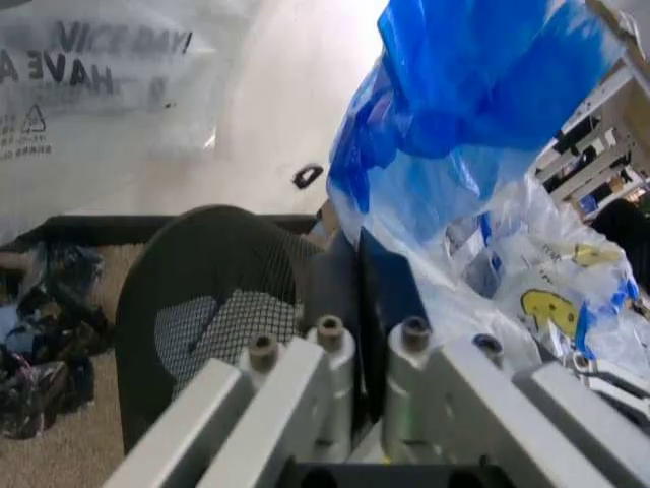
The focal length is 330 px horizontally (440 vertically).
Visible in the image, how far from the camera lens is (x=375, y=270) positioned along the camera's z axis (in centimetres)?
11.0

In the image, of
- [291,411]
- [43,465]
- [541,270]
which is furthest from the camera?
[541,270]

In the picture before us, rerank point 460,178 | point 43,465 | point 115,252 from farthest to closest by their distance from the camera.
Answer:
point 115,252 > point 43,465 > point 460,178

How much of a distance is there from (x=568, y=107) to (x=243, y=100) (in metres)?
0.38

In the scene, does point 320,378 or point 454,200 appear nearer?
point 320,378

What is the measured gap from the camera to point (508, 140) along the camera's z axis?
0.11m

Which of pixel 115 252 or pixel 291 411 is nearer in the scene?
pixel 291 411

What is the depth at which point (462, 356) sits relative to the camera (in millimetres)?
74

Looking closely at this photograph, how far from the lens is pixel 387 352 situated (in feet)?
0.29

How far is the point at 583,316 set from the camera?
0.65 m

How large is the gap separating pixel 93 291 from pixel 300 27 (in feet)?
1.23

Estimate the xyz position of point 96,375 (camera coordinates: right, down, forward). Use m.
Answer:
(-0.286, 0.123, 0.410)

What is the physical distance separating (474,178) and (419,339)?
6.2cm

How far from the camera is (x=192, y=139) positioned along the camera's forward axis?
1.188 ft

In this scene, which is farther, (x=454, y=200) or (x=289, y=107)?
(x=289, y=107)

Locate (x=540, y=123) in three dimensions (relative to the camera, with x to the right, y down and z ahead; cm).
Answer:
(6.8, -2.9, 10.3)

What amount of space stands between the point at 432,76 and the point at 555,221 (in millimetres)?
832

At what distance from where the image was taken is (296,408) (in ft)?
0.22

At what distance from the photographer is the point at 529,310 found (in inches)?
27.97

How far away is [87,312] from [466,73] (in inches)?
19.16

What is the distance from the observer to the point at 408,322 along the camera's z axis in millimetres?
89

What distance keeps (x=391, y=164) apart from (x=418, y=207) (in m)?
0.02

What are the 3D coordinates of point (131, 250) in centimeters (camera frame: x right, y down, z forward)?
(-29.3, 0.6, 49.7)
